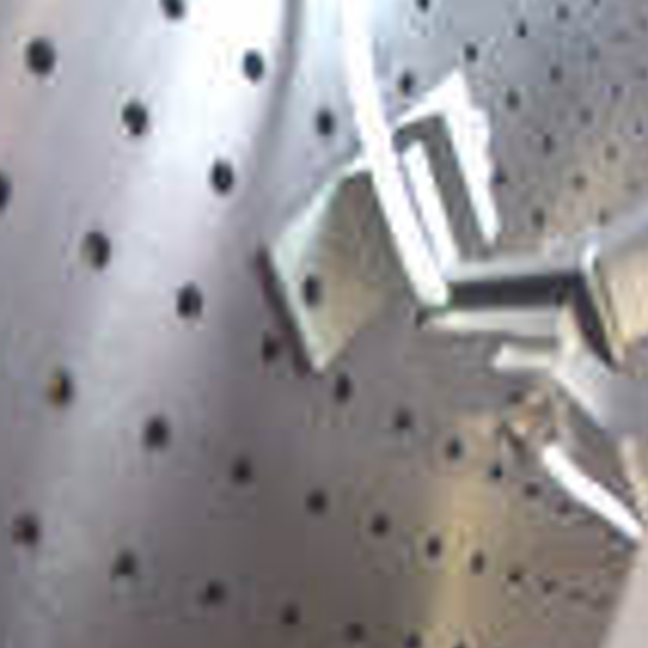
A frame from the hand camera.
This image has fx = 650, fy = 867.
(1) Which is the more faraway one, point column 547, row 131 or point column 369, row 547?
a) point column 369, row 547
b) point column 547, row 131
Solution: b
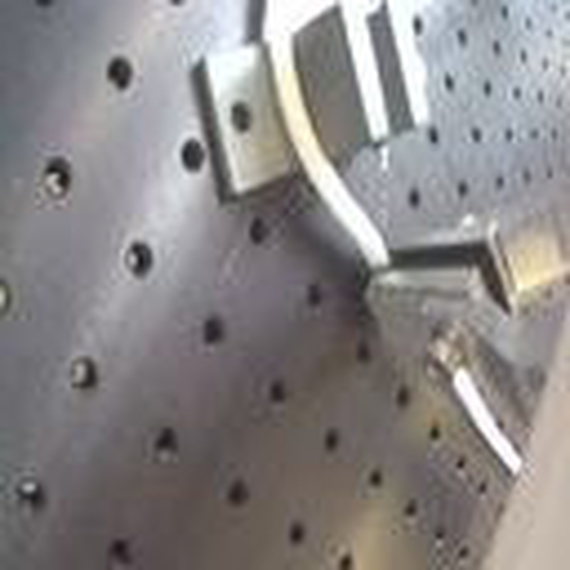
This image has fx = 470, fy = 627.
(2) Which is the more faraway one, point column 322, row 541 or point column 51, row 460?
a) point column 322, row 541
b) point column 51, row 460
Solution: a
